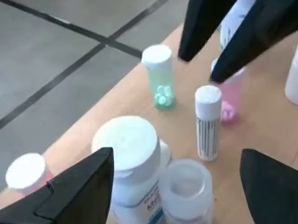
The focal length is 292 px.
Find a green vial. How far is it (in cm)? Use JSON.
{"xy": [159, 75], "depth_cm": 26.7}
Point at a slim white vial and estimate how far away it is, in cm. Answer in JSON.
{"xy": [207, 121], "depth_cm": 20.9}
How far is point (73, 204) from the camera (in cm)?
6.6
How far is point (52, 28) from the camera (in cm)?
237.8
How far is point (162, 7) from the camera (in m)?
2.37
